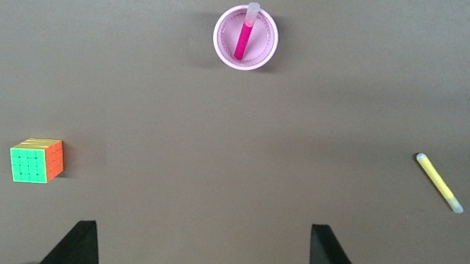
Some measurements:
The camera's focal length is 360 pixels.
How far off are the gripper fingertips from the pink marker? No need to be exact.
approx. 377 millimetres
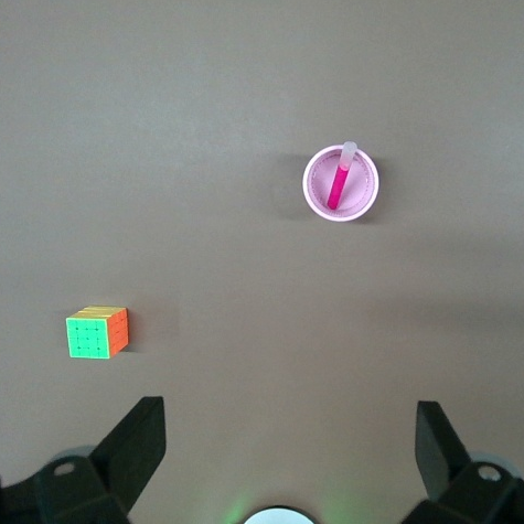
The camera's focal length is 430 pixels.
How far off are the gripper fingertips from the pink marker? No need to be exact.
approx. 384 millimetres
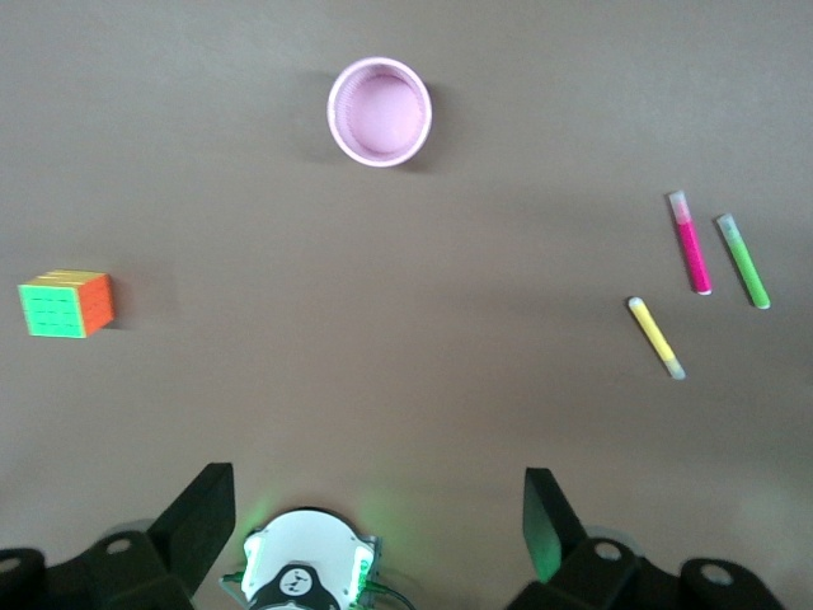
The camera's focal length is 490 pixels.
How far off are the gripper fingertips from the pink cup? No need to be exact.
approx. 434 millimetres
